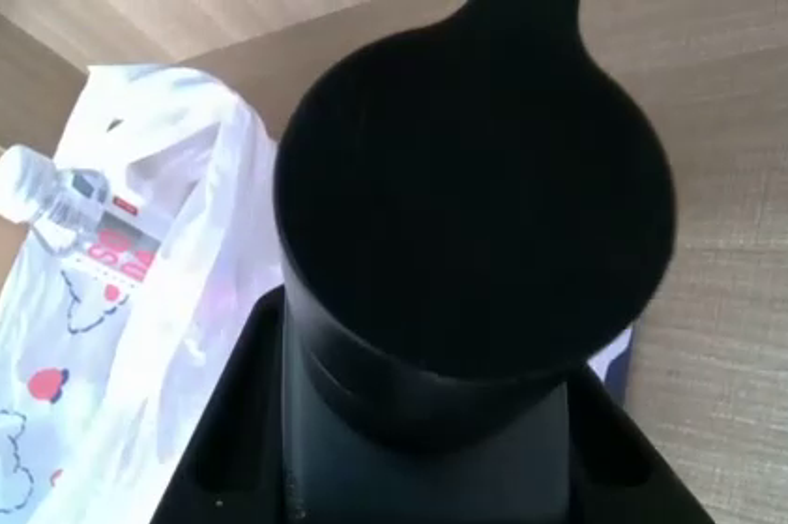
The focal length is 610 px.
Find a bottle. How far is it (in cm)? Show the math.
Pixel: (85, 221)
Edges: (48, 252), (102, 173)
Size in pixels = √((102 - 48)² + (252 - 173)²) = 96 px
Real size ≈ 5.4 cm
Distance from the camera = focal length · real size / size in pixels = 610 · 5.4 / 96 = 34.3 cm
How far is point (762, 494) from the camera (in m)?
0.230
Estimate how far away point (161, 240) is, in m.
0.369
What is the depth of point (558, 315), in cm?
5.0
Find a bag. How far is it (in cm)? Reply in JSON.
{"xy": [43, 459], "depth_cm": 42.4}
